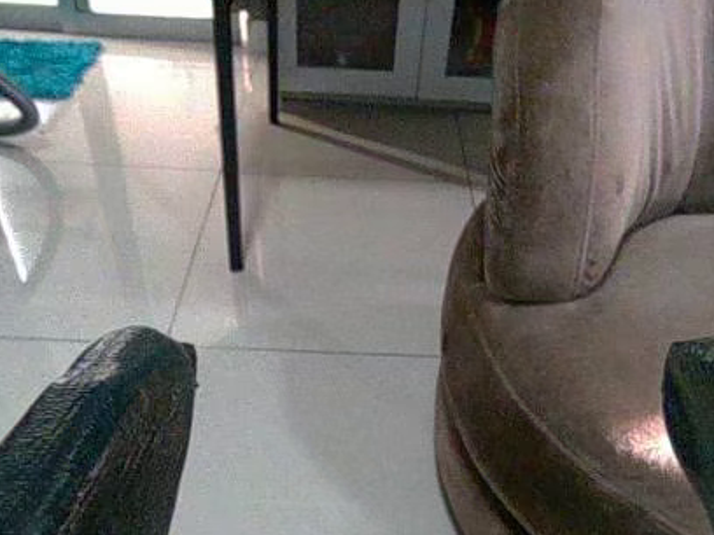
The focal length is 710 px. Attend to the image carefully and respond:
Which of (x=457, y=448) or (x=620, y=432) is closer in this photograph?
(x=620, y=432)

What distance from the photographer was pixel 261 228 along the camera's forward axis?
1.377m

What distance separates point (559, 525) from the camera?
0.599 metres

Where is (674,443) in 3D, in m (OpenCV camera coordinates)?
(0.046, 0.026, 0.101)

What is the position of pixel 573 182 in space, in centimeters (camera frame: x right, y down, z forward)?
(18.8, -7.3, 62.1)

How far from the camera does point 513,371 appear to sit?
654 millimetres

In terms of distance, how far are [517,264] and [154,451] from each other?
599mm

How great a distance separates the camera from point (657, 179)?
76.2 cm

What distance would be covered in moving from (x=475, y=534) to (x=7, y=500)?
2.656 ft

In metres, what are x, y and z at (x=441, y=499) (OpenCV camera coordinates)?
(0.113, 0.312, 0.935)

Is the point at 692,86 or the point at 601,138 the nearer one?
the point at 601,138

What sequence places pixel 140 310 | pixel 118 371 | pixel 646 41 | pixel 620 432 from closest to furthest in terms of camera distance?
pixel 118 371 → pixel 620 432 → pixel 646 41 → pixel 140 310

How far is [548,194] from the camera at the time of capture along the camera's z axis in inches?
24.55

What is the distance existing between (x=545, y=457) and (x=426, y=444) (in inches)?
16.56

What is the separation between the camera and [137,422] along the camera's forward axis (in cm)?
7.7

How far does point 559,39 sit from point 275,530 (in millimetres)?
657

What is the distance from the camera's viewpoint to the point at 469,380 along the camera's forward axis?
27.47 inches

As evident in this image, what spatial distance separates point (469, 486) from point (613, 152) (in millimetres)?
394

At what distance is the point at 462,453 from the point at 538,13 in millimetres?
468

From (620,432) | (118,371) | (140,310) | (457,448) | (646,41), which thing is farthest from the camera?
(140,310)

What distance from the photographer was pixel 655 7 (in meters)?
0.689

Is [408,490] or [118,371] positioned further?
[408,490]

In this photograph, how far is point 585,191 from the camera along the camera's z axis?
2.056 feet
